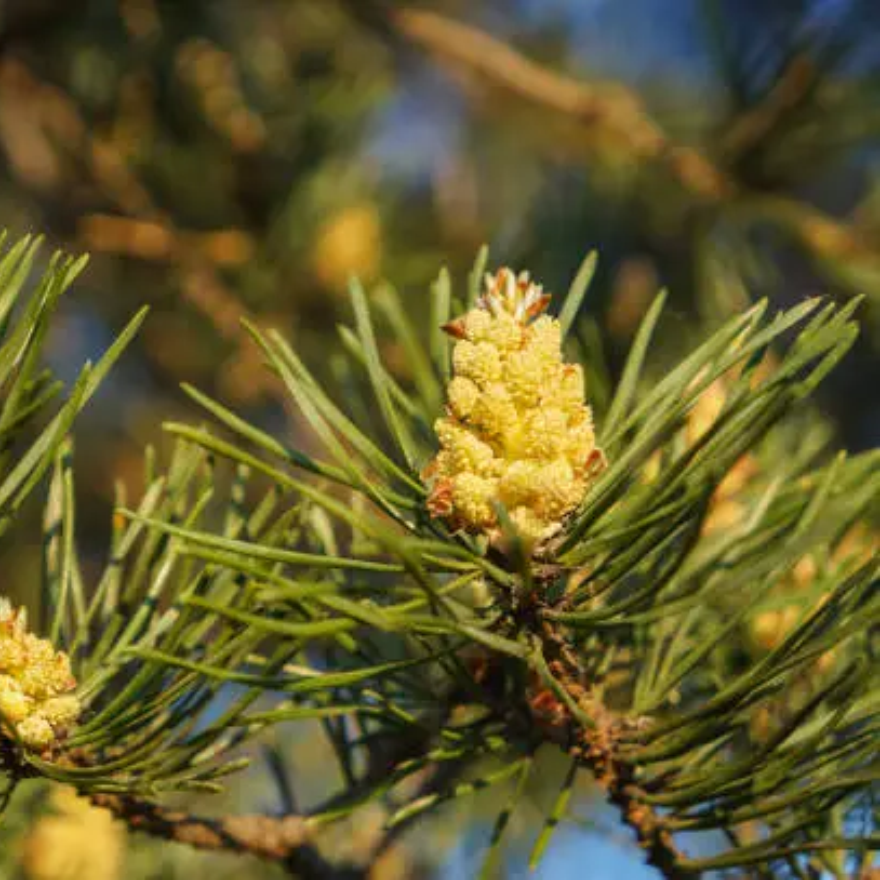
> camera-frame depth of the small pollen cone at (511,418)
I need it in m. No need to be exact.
Depth: 0.23 m.
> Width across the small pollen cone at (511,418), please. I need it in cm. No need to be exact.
That'd be about 2 cm.
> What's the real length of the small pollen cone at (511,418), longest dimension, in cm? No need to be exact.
3 cm.
